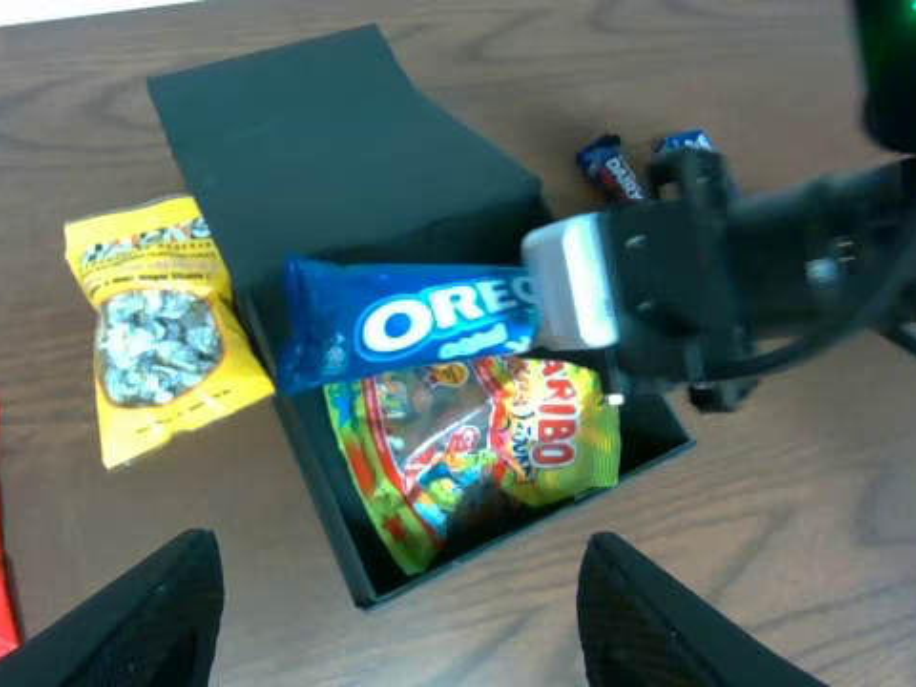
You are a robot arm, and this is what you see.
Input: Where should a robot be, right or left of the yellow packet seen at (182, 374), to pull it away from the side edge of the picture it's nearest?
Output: right
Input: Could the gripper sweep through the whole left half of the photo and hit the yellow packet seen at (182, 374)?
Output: yes
